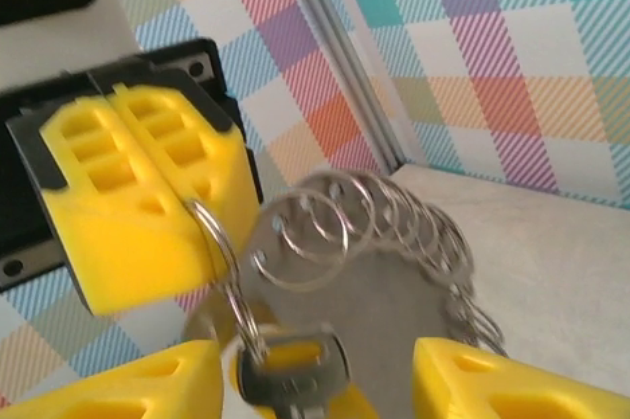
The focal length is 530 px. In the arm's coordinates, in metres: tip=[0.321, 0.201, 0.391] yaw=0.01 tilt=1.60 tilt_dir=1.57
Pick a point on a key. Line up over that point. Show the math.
Key: pixel (293, 374)
Spot straight below the gripper: below the picture
Error right in the picture ≈ -0.008 m
Error up in the picture ≈ 0.009 m
Picture right, in the arm's axes = (cos(yaw), sin(yaw)) = (cos(0.01), sin(0.01)) = (1.000, 0.010)
Picture up, in the arm's axes = (-sin(yaw), cos(yaw)) = (-0.010, 1.000)
Move = error right × picture right + error up × picture up = -0.008 × (1.000, 0.010) + 0.009 × (-0.010, 1.000) = (-0.008, 0.009) m
New position = tip + move = (0.321, 0.201) + (-0.008, 0.009) = (0.313, 0.210) m
Length of the move = √((-0.008)² + 0.009²) = 0.012 m
Lined up before the move (within 0.02 m)? 0.012 < 0.02, so yes
